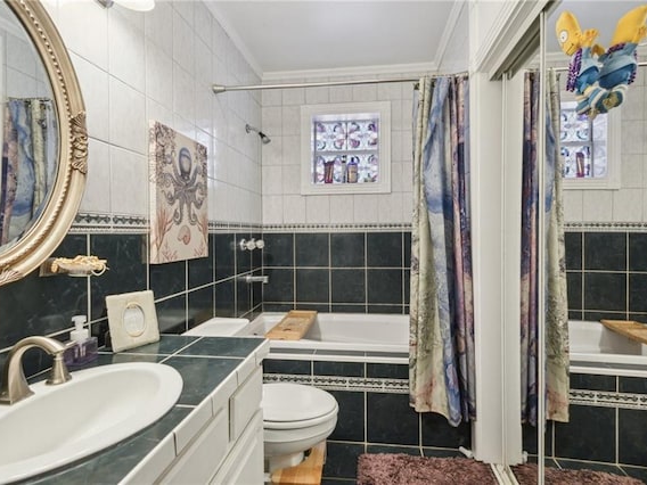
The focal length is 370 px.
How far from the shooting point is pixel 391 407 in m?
2.04

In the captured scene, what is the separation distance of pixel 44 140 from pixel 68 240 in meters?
0.29

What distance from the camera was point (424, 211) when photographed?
79.6 inches

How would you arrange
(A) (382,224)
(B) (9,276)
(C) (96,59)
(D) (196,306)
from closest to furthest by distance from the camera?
(B) (9,276) < (C) (96,59) < (D) (196,306) < (A) (382,224)

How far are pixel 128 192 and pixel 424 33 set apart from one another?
7.65 ft

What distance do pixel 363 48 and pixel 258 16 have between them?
865 millimetres

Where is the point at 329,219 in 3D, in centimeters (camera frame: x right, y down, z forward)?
(5, -21, 325)

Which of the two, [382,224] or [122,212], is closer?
[122,212]

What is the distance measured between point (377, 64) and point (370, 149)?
71 cm

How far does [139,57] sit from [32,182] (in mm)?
794

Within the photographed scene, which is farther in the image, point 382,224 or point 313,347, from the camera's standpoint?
point 382,224

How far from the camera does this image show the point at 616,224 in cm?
106

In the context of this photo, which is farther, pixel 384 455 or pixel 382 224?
pixel 382 224

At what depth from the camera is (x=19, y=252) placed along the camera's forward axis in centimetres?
92

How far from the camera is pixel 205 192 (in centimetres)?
205

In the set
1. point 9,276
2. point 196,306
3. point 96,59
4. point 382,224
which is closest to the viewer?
point 9,276

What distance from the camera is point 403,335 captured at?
10.2ft

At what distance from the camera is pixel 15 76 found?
929mm

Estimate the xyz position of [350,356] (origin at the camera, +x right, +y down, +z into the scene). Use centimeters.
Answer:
(15, 64, 207)

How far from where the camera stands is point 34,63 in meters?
0.99

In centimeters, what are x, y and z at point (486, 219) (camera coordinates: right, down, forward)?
(80, -11, 183)

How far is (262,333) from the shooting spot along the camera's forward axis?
2981 mm

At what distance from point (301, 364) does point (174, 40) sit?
1.82m
